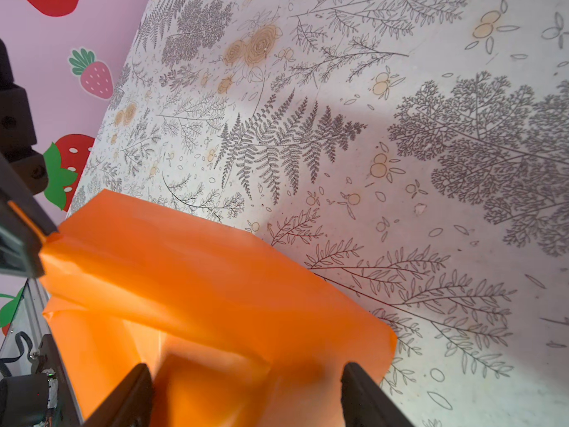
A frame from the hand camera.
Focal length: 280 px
Relative to the camera, the surface at (367,69) sits at a depth of 22.9 centimetres.
The surface at (316,56) has a depth from the camera of 26.0 centimetres.
The camera sees the surface at (456,131) at a depth of 18.7 centimetres.
Relative to the camera, the surface at (243,146) sits at a depth of 28.4 centimetres.
